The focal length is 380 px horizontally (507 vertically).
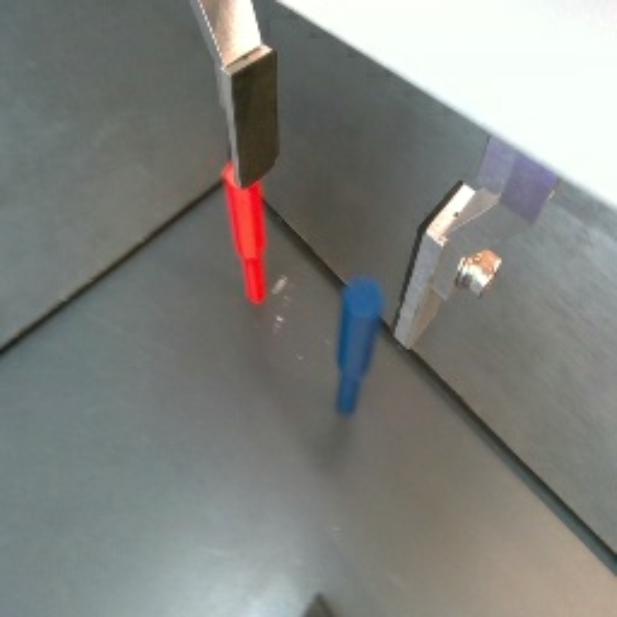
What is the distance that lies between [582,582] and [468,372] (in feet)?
0.374

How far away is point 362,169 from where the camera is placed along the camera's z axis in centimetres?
32.0

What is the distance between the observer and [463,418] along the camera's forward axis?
28.0 centimetres

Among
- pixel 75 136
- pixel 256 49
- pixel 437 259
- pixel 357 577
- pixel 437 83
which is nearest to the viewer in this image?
pixel 437 83

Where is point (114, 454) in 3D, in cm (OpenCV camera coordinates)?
(-13.5, 7.8, 27.1)

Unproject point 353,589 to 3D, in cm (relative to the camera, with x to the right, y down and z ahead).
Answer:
(3.2, 12.9, 23.2)

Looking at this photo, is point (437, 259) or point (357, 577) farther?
point (357, 577)

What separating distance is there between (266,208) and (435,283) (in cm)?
28.8

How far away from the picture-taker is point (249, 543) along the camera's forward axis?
0.244m

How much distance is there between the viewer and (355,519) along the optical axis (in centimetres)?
25.0

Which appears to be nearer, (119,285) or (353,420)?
(353,420)

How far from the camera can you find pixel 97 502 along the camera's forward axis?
256mm

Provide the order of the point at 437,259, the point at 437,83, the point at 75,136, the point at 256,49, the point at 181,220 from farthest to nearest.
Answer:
1. the point at 181,220
2. the point at 75,136
3. the point at 256,49
4. the point at 437,259
5. the point at 437,83

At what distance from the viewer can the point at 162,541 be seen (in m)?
0.245

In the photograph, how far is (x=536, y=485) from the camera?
0.846 ft

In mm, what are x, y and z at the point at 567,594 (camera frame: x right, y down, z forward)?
(163, 130, 229)

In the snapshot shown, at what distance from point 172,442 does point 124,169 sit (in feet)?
0.637

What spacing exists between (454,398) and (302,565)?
5.68 inches

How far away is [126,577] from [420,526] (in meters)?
0.190

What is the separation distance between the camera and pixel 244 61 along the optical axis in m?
0.139

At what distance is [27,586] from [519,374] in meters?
0.336

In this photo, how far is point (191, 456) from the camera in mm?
270
